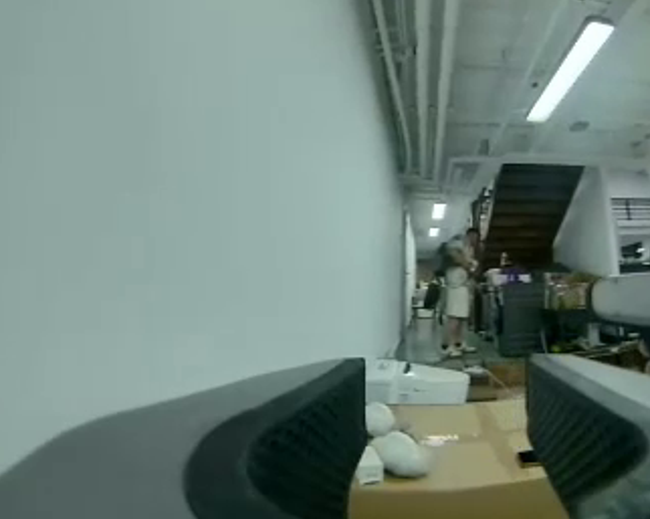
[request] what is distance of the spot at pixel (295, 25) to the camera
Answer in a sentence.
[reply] The depth of the spot at pixel (295, 25) is 724 millimeters.
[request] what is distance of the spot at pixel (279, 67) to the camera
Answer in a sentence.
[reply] The depth of the spot at pixel (279, 67) is 695 millimeters.
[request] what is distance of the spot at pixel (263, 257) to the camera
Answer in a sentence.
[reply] The depth of the spot at pixel (263, 257) is 737 millimeters.
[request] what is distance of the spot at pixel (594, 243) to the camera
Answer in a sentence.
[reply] The depth of the spot at pixel (594, 243) is 2888 millimeters.
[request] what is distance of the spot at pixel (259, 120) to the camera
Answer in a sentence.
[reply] The depth of the spot at pixel (259, 120) is 660 millimeters.
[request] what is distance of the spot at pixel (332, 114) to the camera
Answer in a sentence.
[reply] The depth of the spot at pixel (332, 114) is 1114 millimeters.
